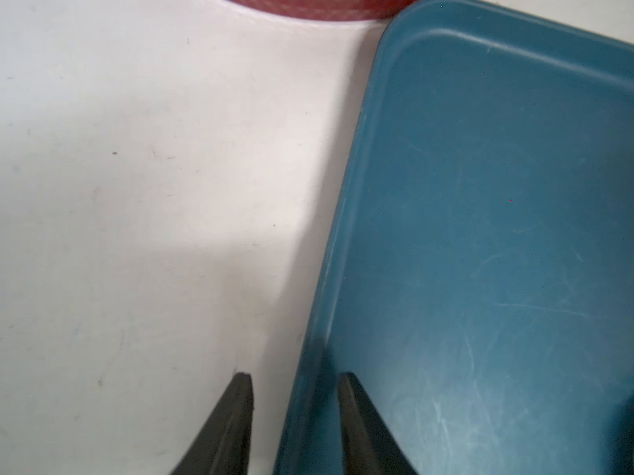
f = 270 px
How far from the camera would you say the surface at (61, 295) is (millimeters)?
Roughly 100 millimeters.
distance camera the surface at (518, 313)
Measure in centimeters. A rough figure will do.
Roughly 11 centimeters.
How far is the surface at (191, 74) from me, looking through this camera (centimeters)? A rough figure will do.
Depth: 11 centimeters.
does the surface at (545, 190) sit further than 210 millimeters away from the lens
no
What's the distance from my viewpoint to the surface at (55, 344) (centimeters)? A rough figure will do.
It's 10 centimeters away.
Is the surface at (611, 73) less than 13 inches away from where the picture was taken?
yes
